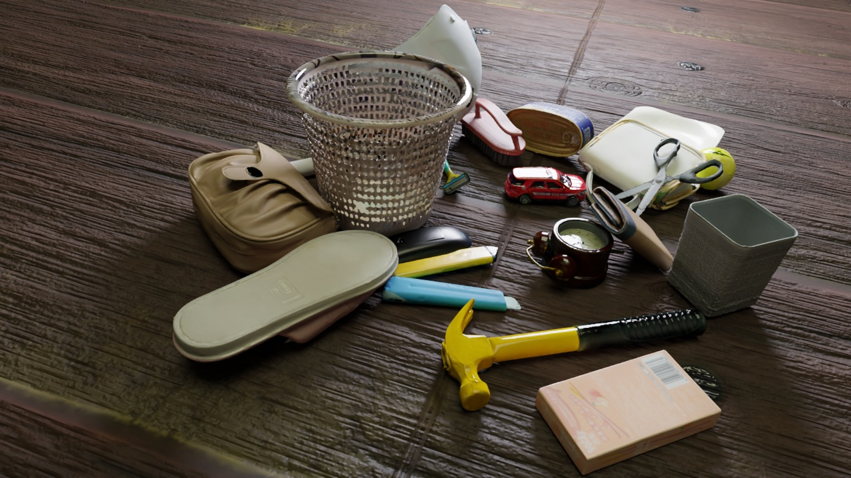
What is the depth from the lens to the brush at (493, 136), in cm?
100.2
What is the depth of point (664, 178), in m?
0.866
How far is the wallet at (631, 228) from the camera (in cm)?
78.1
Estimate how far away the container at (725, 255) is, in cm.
72.0
